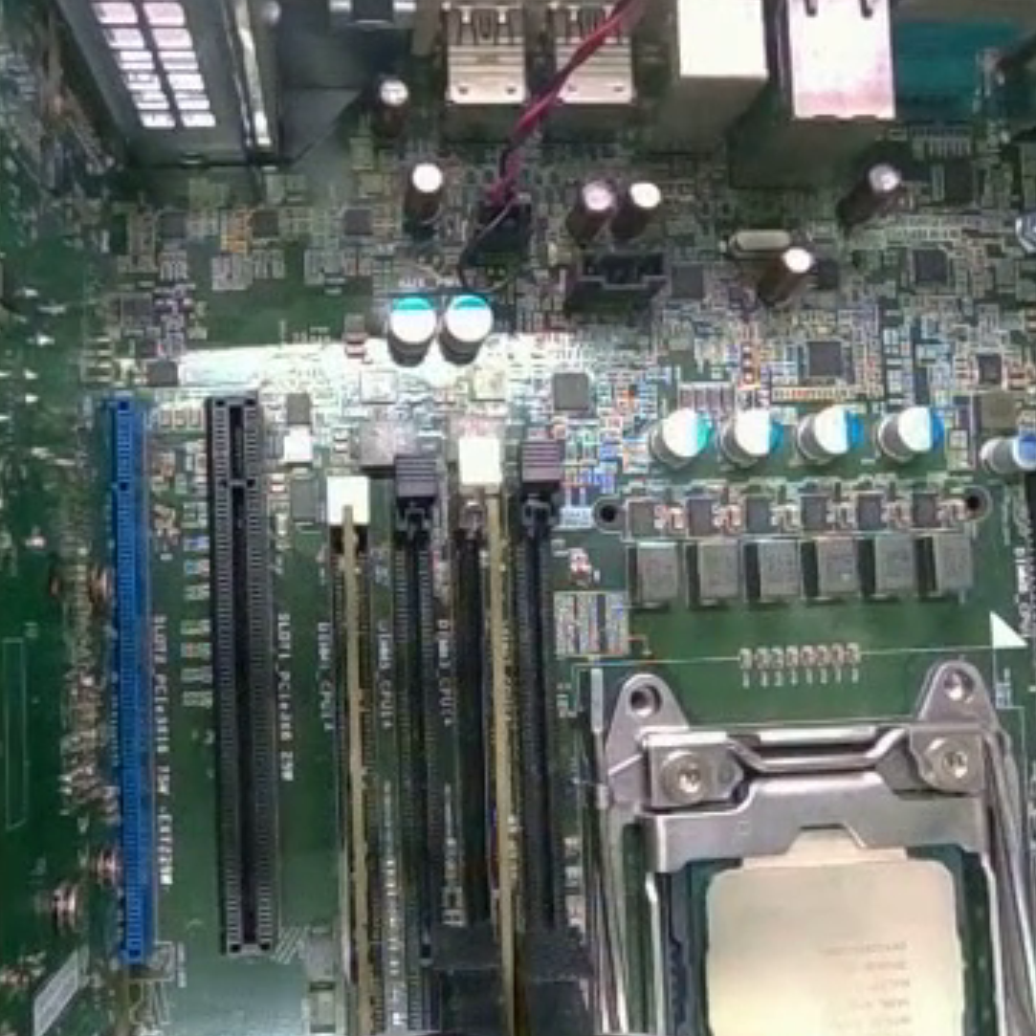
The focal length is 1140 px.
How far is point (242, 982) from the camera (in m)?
0.187
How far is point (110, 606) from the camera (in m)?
0.176
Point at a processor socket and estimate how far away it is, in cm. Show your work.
Pixel: (825, 916)
Edge pixels: (708, 966), (963, 959)
Apparent span = √((963 - 708)² + (966 - 959)²) = 255 px
Physical span ≈ 4.3 cm
Distance = focal length · physical span / apparent span = 1140 · 4.3 / 255 = 19.2 cm
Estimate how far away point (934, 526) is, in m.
0.200
